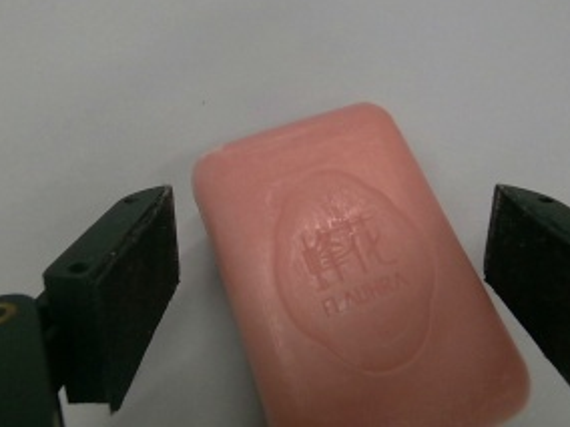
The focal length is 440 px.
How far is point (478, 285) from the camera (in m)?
0.09
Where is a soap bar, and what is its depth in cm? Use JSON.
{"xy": [380, 347], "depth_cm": 8.4}
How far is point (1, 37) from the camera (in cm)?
14.7
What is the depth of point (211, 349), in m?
0.11
